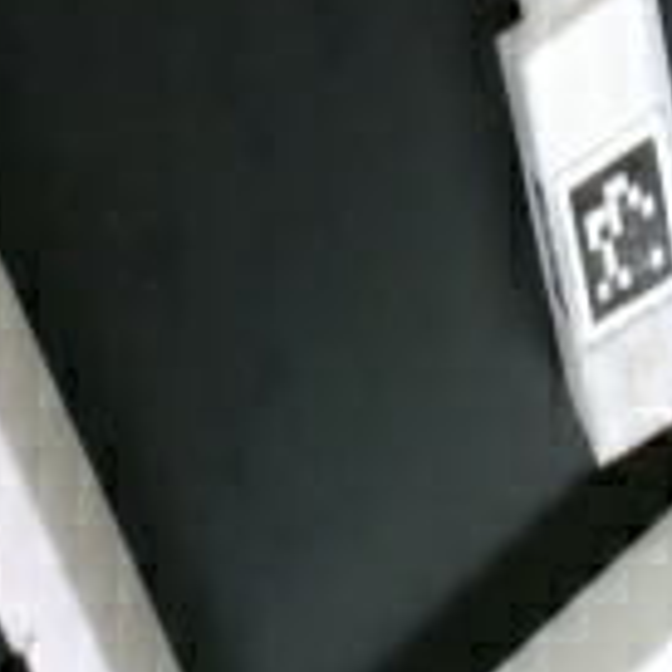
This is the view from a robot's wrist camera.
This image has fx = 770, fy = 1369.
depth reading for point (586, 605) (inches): 9
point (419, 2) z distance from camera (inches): 8
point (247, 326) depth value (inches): 9
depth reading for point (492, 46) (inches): 8
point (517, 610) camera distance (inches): 9
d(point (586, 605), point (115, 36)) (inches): 6
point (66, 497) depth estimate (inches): 8
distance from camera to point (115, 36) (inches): 8
